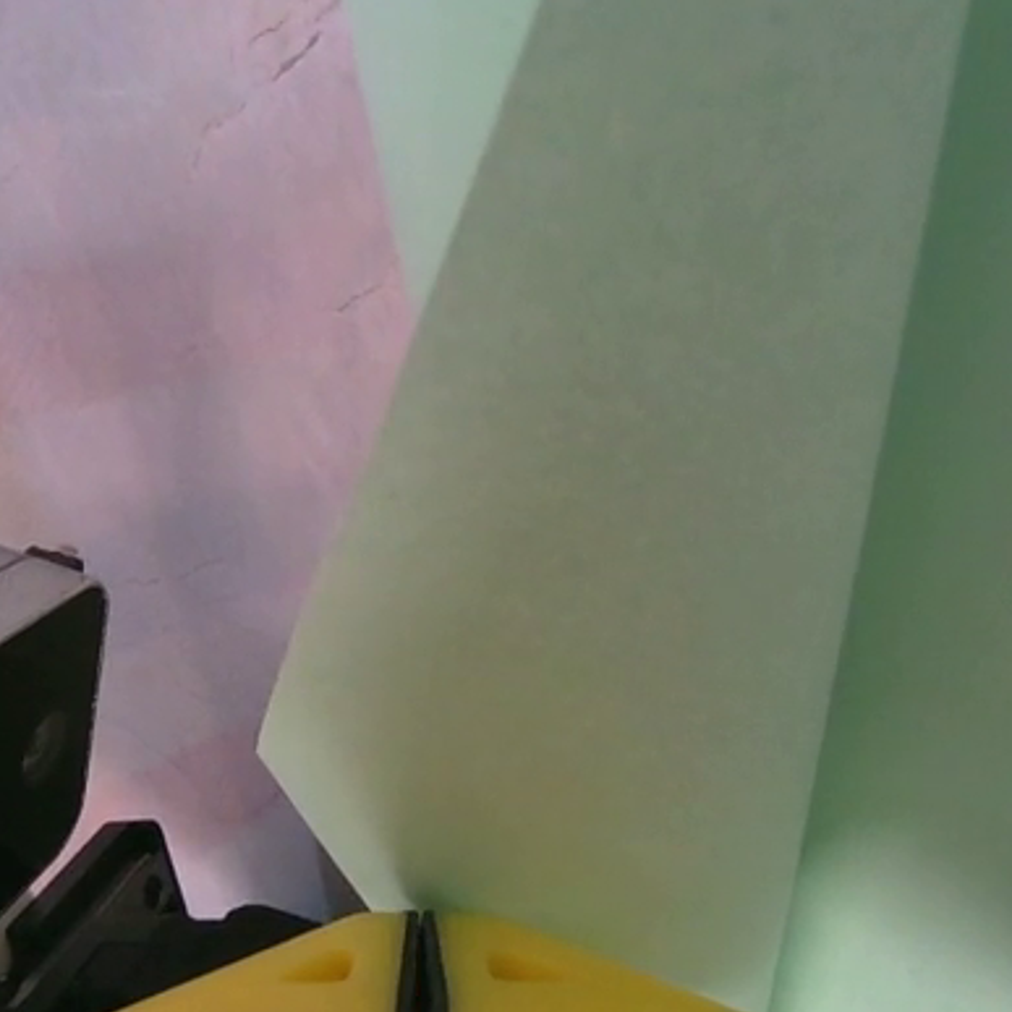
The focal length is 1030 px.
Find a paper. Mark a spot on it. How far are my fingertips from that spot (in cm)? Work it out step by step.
Where the fingertips would meet: pixel (419, 964), depth ≈ 9.3 cm
Paper: pixel (553, 691), depth ≈ 9.5 cm
Ahead = object depth - fingertip depth = 9.5 - 9.3 = 0.2 cm
Right of the fingertips ≈ 1.2 cm
Down from the fingertips ≈ -2.4 cm
Total distance = sqrt(ahead^2 + right^2 + down^2) = sqrt(0.2^2 + 1.2^2 + (-2.4)^2) = 2.7 cm
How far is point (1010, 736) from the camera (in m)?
0.081
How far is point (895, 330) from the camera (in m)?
0.077
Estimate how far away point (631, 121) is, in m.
0.080
